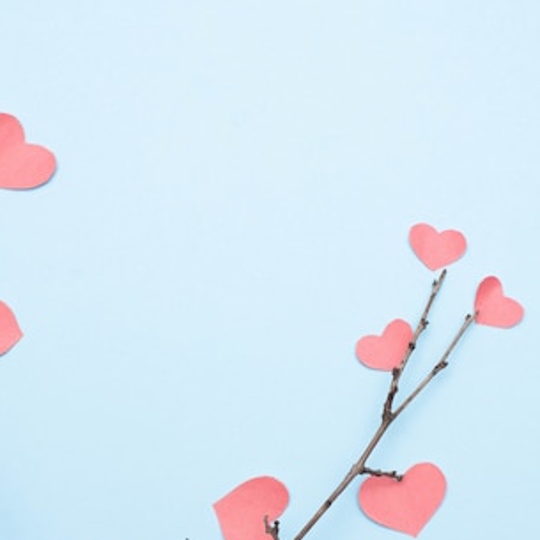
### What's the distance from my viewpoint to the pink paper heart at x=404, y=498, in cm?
56.8 cm

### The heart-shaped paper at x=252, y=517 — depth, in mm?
565 mm

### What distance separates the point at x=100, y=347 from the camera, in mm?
580 mm

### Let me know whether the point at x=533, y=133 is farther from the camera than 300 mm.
Yes

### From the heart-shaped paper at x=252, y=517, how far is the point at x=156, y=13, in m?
0.210 m

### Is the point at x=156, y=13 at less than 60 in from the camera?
Yes

